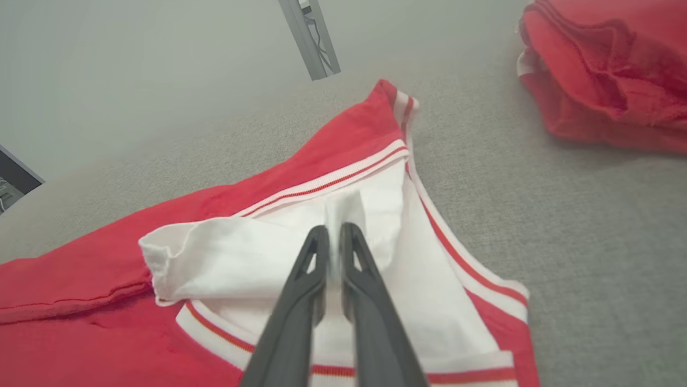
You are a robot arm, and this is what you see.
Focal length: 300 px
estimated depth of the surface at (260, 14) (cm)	57.8
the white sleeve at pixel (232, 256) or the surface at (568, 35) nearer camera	white sleeve at pixel (232, 256)
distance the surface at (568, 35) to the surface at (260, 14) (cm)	57.3
